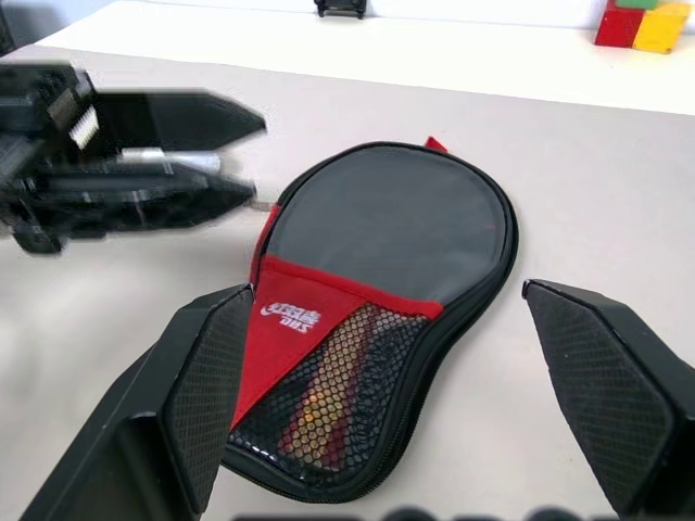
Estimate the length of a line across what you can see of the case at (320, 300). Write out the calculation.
True span: about 13.7 cm
Opposite edges: (253, 264), (439, 364)
Apparent span = sqrt((439 - 253)^2 + (364 - 264)^2) = 211 px
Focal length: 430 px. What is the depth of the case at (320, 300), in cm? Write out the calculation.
Depth = focal length * true span / apparent span = 430 * 13.7 / 211 = 27.9 cm
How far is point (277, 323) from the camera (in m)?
0.26
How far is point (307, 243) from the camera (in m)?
0.30
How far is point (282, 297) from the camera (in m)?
0.27
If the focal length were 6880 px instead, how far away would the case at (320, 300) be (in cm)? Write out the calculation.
Depth = focal length * true span / apparent span = 6880 * 13.7 / 211 = 446.7 cm
